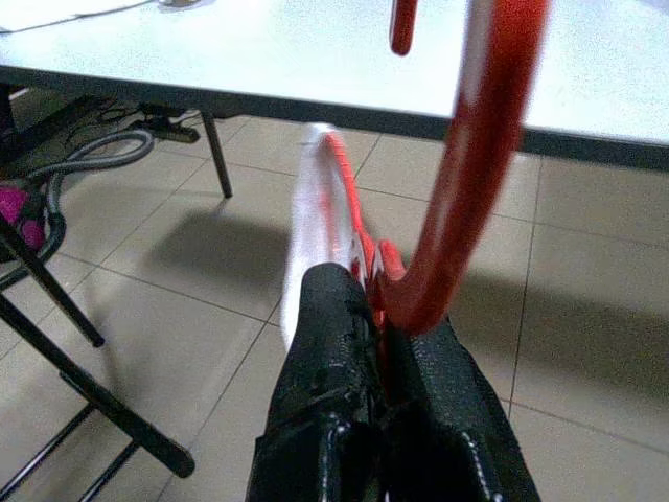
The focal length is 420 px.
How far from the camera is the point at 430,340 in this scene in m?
0.067

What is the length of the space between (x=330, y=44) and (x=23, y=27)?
0.996ft

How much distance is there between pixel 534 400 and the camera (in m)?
0.798

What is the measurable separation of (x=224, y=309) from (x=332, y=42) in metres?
0.802

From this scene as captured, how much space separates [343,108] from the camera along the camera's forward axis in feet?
0.749

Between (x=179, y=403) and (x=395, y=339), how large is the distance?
904 millimetres

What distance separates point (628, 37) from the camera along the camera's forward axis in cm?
26.6

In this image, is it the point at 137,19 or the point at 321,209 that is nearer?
the point at 321,209

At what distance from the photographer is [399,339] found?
0.069m

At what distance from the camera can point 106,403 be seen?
0.800 m

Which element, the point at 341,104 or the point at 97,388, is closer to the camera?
the point at 341,104

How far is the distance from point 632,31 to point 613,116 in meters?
0.116

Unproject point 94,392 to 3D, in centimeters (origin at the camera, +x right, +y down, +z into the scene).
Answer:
(-44.0, 26.5, 76.6)

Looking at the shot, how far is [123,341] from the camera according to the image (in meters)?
0.964

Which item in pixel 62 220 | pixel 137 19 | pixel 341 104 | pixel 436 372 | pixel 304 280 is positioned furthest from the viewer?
pixel 62 220

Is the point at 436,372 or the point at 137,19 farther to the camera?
the point at 137,19

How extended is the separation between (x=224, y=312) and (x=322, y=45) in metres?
0.797

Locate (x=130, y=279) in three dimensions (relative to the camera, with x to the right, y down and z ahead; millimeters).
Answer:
(-534, 83, 1092)

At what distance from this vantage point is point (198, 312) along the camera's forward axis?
1.000 metres

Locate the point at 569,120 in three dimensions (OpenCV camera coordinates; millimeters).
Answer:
(114, -62, 204)

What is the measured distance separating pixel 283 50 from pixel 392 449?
11.61 inches

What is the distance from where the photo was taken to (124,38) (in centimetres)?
34.8

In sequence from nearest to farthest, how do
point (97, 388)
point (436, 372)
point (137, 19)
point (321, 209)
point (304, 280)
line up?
point (436, 372) → point (304, 280) → point (321, 209) → point (137, 19) → point (97, 388)
